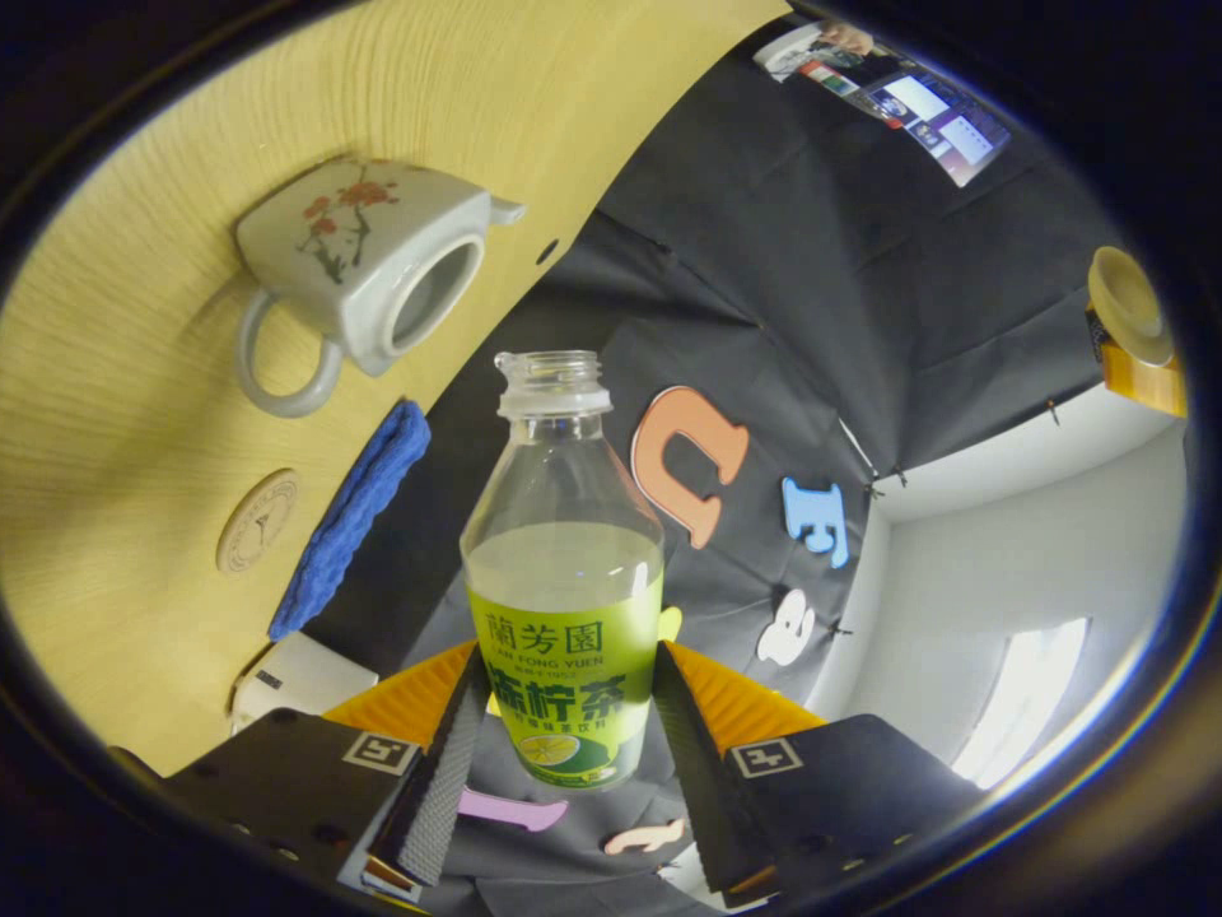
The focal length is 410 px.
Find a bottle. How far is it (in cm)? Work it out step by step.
Location: (560, 536)
Endpoints: (465, 569), (662, 569)
Size in pixels = 662 - 465 = 197 px
True size ≈ 5.6 cm
Distance = focal length · true size / size in pixels = 410 · 5.6 / 197 = 11.7 cm
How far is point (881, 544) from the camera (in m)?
1.541
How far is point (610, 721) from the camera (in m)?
0.111
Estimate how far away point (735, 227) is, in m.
0.713
